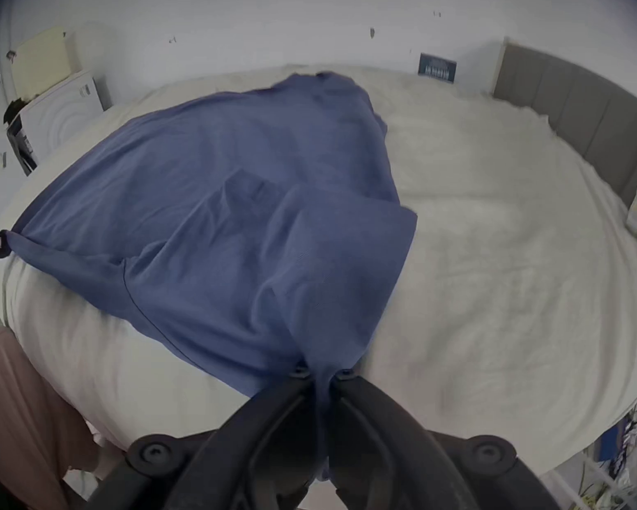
How much is the distance from point (x=277, y=327) to point (x=219, y=110)?
[A] 3.6 centimetres
[B] 16.8 centimetres
[C] 36.2 centimetres
[D] 7.8 centimetres
Answer:
C
Which of point (x=211, y=214) or point (x=277, y=327) is the shorter distance from the camera?
[A] point (x=211, y=214)
[B] point (x=277, y=327)
Answer:
B
distance from camera to point (x=462, y=381)?
[A] 11.3 centimetres
[B] 28.5 centimetres
[C] 18.0 centimetres
[D] 45.3 centimetres
Answer:
A
Point (x=330, y=310) and point (x=498, y=114): which of them is farther from the lens?
[A] point (x=498, y=114)
[B] point (x=330, y=310)
Answer:
A
please estimate depth for point (x=414, y=326)
[A] 8.8 centimetres
[B] 32.6 centimetres
[C] 21.1 centimetres
[D] 13.6 centimetres
Answer:
D
How much distance separates the camera from point (x=219, y=110)?
[A] 31.5 centimetres
[B] 61.9 centimetres
Answer:
A
What is the Euclidean distance between point (x=211, y=214) and point (x=414, y=326)?
[A] 11.3 centimetres
[B] 17.2 centimetres
Answer:
B
